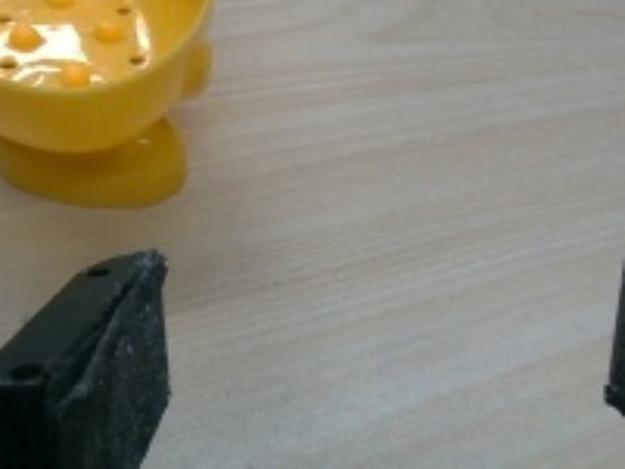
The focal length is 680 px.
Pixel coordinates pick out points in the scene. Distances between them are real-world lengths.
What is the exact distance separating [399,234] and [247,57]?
0.282 feet

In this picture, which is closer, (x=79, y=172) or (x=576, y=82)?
(x=79, y=172)

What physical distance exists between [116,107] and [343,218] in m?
0.075

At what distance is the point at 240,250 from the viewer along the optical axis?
17.7 centimetres

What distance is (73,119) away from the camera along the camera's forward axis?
13.5 centimetres

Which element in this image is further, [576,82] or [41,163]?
[576,82]

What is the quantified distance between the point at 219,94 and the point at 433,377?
0.112 meters

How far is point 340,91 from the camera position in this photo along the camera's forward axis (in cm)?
22.5

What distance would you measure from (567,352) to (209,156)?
11.2 centimetres

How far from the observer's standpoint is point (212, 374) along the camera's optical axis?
0.154 meters

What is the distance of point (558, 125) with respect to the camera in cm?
23.1

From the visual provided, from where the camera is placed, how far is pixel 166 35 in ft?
0.609

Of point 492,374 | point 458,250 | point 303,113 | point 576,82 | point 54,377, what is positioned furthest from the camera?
point 576,82

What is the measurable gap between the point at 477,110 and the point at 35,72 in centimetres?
13.9

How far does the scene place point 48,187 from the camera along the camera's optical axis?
0.575ft

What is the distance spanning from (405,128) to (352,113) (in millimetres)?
18

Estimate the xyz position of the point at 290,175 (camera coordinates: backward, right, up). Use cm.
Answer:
(-19.7, -0.6, 1.7)

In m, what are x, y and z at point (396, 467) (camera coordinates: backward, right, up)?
(-0.145, 0.018, -0.051)

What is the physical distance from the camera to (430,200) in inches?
7.83

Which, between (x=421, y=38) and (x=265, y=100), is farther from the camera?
(x=421, y=38)

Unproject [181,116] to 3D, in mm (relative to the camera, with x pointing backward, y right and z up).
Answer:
(-206, -39, 36)

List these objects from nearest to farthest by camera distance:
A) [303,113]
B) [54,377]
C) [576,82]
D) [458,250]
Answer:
1. [54,377]
2. [458,250]
3. [303,113]
4. [576,82]

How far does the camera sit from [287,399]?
0.152 m
